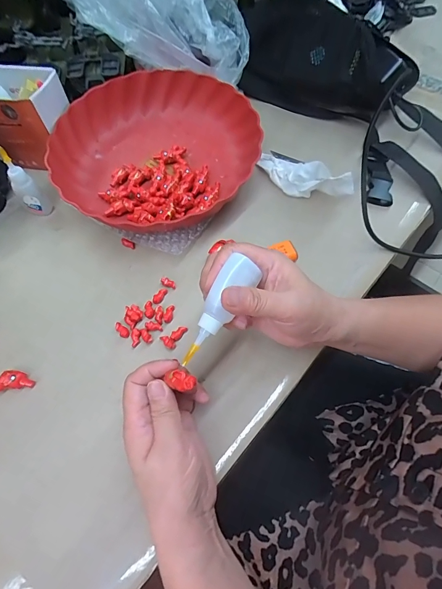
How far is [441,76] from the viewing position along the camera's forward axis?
0.541 meters

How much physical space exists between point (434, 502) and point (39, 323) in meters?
0.362

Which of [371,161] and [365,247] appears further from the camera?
[371,161]

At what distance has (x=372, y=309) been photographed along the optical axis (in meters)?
0.307

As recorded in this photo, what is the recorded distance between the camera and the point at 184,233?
1.267 ft

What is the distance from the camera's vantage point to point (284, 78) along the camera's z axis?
495 mm

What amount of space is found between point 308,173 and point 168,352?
0.256 m

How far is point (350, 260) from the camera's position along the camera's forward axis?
391mm

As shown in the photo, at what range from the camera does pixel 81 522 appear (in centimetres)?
27.6

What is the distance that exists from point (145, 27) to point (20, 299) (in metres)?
0.353

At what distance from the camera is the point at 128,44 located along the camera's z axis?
0.429 meters

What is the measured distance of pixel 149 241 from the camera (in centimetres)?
38.5

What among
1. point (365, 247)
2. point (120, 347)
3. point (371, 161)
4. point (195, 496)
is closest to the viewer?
point (195, 496)

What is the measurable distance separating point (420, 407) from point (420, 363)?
10.2 centimetres

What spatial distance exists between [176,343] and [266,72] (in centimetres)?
41.9

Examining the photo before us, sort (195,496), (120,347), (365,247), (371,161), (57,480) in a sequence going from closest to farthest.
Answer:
(195,496) → (57,480) → (120,347) → (365,247) → (371,161)

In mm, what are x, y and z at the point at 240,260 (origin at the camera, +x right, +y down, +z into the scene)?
(14, -25, 254)

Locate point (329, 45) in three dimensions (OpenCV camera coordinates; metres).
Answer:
(0.137, -0.313, 0.435)

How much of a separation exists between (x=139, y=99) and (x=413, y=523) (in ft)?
1.745

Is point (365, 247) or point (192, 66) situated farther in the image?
point (192, 66)

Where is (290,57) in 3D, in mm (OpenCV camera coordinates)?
(95, -325, 473)

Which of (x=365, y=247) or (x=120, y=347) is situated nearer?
(x=120, y=347)

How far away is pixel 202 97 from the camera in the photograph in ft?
1.525
